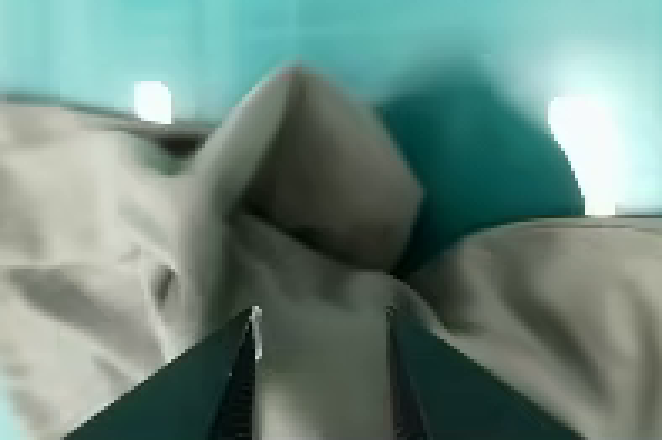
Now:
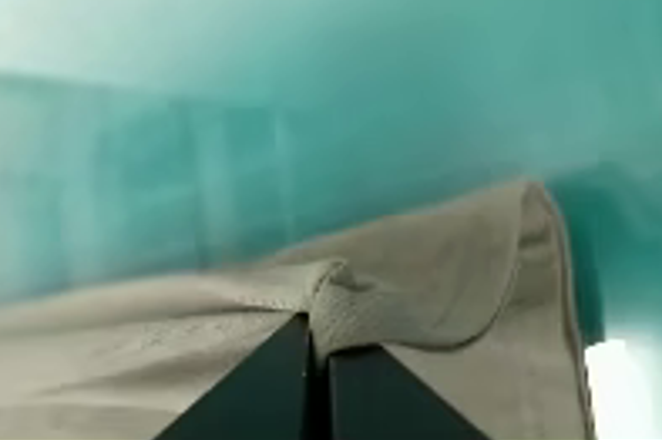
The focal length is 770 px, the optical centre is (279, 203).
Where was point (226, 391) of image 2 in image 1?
on the gripper
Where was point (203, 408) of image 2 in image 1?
on the gripper
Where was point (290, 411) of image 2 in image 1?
on the gripper
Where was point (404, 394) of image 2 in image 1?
on the gripper
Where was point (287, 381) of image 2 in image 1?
on the gripper
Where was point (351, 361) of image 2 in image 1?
on the gripper
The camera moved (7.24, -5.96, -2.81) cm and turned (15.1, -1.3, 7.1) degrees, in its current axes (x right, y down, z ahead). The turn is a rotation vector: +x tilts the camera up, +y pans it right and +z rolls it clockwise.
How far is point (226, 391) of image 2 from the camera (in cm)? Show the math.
Same point in image 1: it moves with the camera, so can't triangulate
Depth ≈ 14.6 cm
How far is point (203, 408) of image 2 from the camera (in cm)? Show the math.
Same point in image 1: it moves with the camera, so can't triangulate
Depth ≈ 13.9 cm
